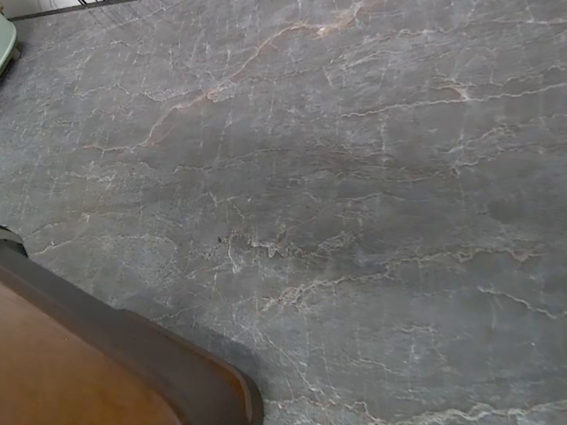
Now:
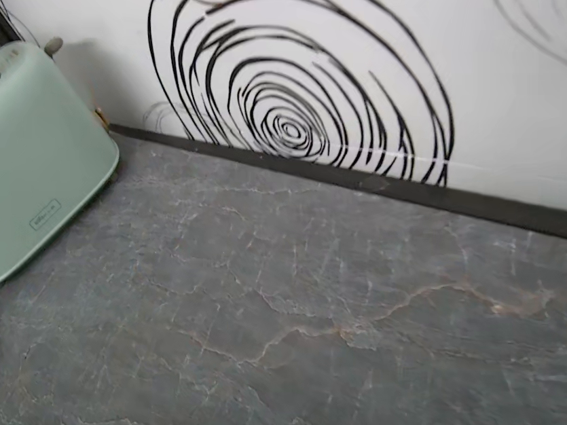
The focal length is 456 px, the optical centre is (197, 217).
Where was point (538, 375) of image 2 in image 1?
[350, 64]
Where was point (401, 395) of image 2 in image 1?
[253, 119]
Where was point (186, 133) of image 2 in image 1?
out of view
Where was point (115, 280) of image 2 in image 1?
[28, 132]
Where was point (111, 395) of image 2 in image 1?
[34, 214]
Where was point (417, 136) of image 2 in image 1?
out of view
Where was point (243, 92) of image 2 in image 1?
out of view
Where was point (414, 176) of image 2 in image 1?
out of view
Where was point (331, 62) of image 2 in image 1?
out of view
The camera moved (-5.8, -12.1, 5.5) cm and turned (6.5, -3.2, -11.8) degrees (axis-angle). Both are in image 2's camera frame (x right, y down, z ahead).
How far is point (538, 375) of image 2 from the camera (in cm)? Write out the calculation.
Match in image 1: (350, 64)
Lens distortion: small, but non-square pixels can throw off triangulation
Estimated depth ≈ 25.9 cm
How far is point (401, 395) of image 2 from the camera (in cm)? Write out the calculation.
Match in image 1: (253, 119)
Lens distortion: small, but non-square pixels can throw off triangulation
Estimated depth ≈ 28.4 cm
